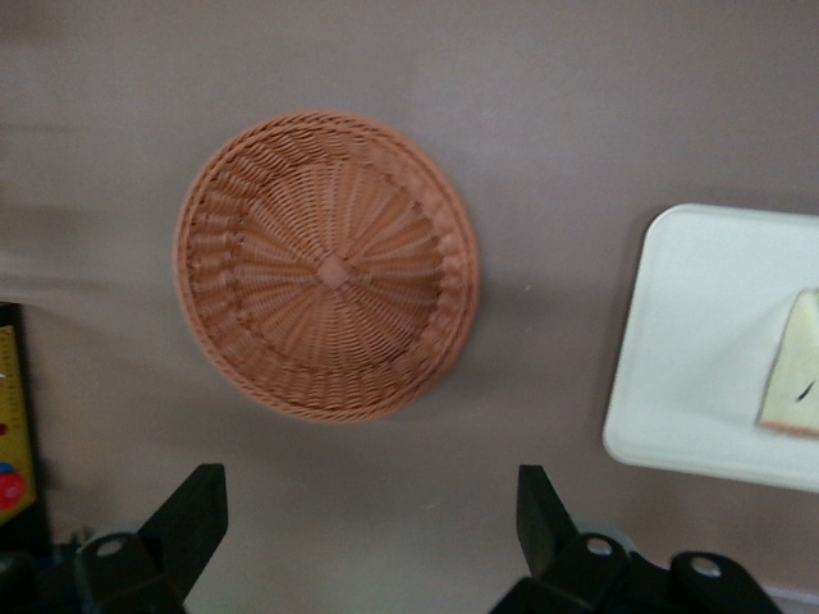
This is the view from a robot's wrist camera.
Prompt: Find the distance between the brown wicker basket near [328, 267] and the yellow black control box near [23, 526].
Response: 20.3 in.

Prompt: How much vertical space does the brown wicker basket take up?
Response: 2.3 in.

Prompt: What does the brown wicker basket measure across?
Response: 11.3 in.

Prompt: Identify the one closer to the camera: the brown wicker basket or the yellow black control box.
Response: The brown wicker basket.

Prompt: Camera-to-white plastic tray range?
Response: 18.5 in.

